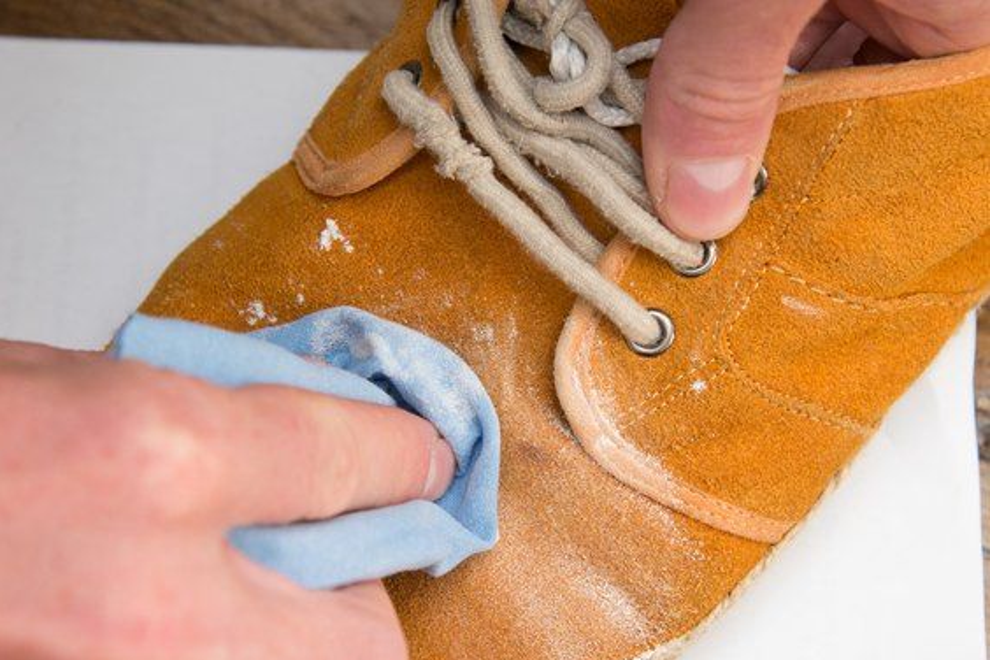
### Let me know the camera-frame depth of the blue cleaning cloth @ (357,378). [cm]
It's 33.4 cm away.

